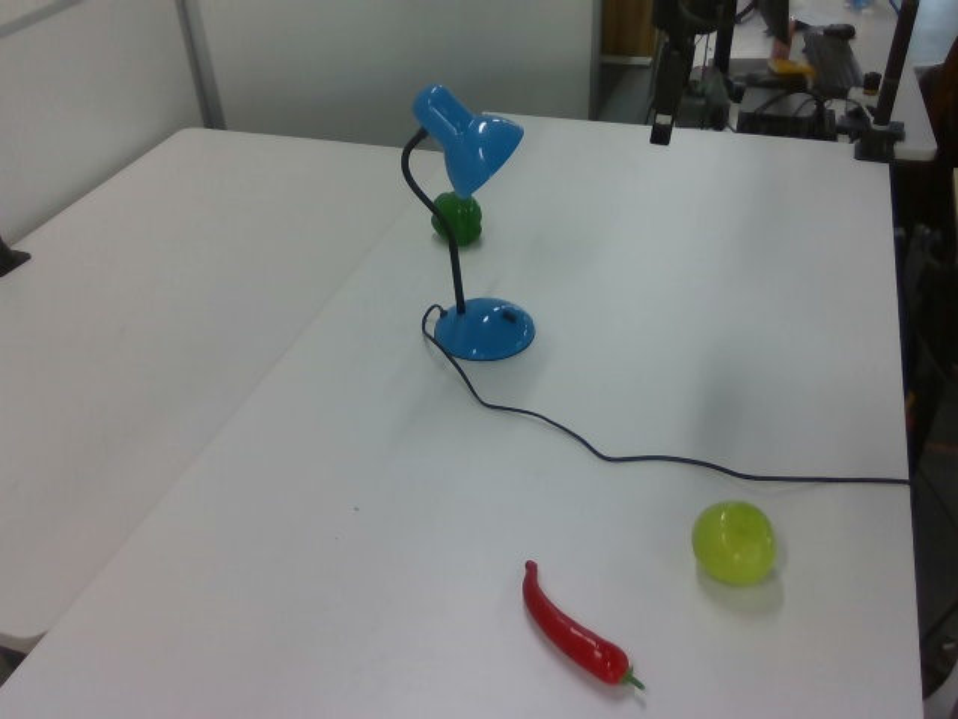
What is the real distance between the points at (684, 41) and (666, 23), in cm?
2.6
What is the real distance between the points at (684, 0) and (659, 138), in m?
0.142
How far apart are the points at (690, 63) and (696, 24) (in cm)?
4.4
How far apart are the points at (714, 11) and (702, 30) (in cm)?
2.2
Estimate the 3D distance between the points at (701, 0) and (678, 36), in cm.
4.0
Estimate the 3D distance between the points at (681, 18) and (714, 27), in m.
0.041
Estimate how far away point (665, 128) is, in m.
0.991
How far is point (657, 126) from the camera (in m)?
0.992
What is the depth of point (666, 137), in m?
0.996
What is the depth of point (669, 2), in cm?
94.3
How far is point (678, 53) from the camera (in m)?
0.941
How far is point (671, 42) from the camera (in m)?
0.960
